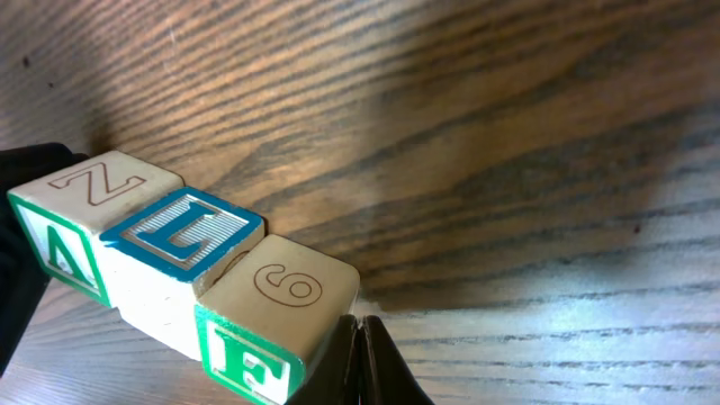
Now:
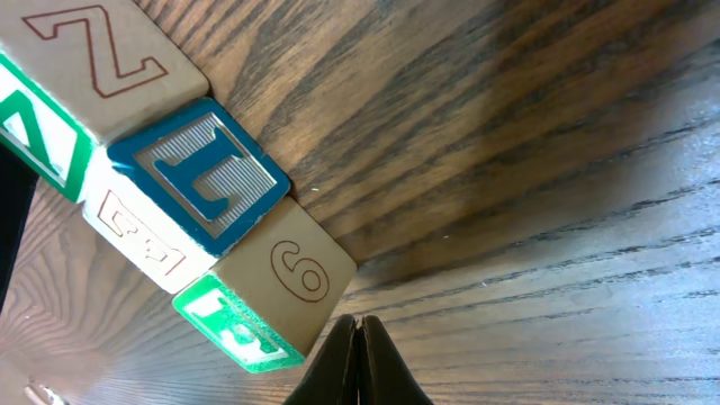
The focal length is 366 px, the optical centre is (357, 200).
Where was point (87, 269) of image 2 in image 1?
hidden
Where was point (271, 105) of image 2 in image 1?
[255, 196]
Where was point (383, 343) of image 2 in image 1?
on the gripper
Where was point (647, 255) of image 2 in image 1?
[506, 370]
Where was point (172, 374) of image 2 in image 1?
[91, 373]
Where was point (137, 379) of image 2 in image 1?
[47, 370]
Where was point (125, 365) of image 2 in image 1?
[37, 354]
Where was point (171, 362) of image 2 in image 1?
[94, 362]
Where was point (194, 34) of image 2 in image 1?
[204, 128]
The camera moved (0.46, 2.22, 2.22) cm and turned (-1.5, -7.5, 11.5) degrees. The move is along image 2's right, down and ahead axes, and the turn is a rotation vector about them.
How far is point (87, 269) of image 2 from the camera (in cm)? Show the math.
In image 1: hidden, so can't triangulate
Estimated depth ≈ 19.5 cm
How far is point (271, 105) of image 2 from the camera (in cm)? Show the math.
In image 1: (255, 196)
Lens distortion: small
Corrected for the turn = (255, 196) rotated by (1.5, 7.5, -11.5) degrees = (305, 202)
Parallax in y = 202 - 105 = 97 px
Pixels from centre = 202 - 200 = 2 px
Depth = (focal length × move down - pixels from centre × move ahead) / parallax = (366 × 2.22 - 2 × 2.22) / 97 = (812.52 - 4.44) / 97 = 808.08 / 97 = 8.3 cm
